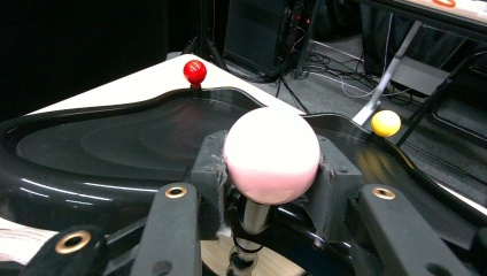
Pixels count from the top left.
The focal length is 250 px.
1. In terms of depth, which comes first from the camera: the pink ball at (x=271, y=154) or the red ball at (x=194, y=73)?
The pink ball
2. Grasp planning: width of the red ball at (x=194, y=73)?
2.8 cm
